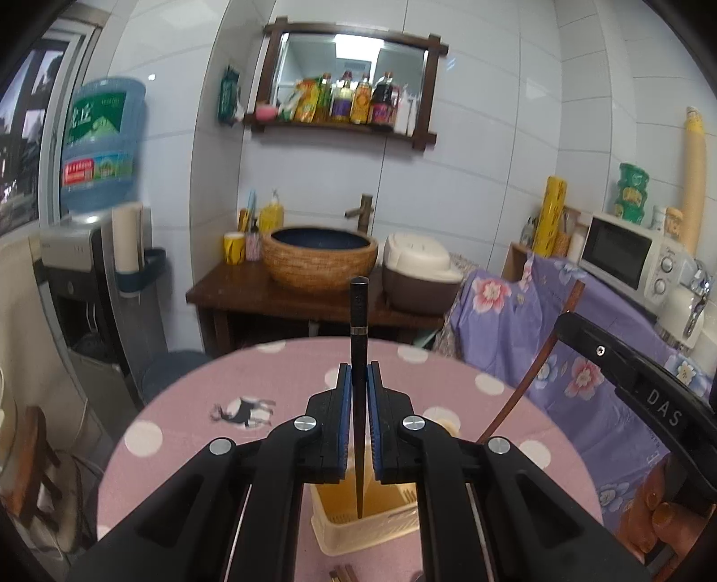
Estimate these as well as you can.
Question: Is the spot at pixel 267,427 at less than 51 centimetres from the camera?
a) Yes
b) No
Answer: a

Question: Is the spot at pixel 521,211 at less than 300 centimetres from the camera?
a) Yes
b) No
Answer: a

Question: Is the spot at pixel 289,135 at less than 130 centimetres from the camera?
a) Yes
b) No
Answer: a

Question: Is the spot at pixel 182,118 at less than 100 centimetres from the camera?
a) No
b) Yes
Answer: b

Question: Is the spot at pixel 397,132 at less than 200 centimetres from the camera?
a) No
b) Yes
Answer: b

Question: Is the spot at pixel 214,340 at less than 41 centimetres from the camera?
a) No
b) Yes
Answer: a

